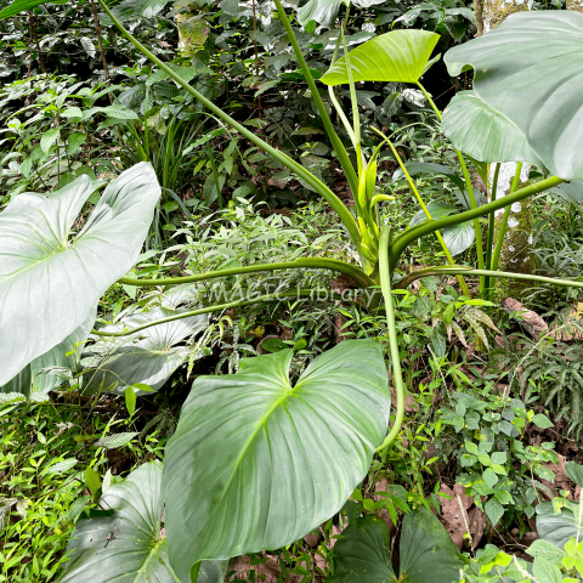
[request] How far back from the lens is the large green leaf at pixel <142, 351>, in m?
[reply] 1.44 m
[request] Please estimate how far the curled new leaf at pixel <386, 58> lies from the large green leaf at pixel <142, 351>. Use m.
[reply] 1.03 m
[request] quick q: the curled new leaf at pixel <386, 58> under 4 m from the cam? True or false?
[reply] True
[request] For this image, determine the depth of the point at <413, 326>. Use m.
[reply] 1.38 m
[request] The point at <237, 397> or the point at <298, 282>, farther from camera?
[reply] The point at <298, 282>
[request] From this vantage point, how far off is the point at <541, 321>, in m?
[reply] 1.49 m
[request] Could you tell me how far apart the point at <298, 282> and the point at <237, 397> really are, in m?
[reply] 0.61 m
[request] I need the actual distance from the point at <541, 321> to the point at <413, 326>, not the on-screen one. Use m.
[reply] 0.38 m
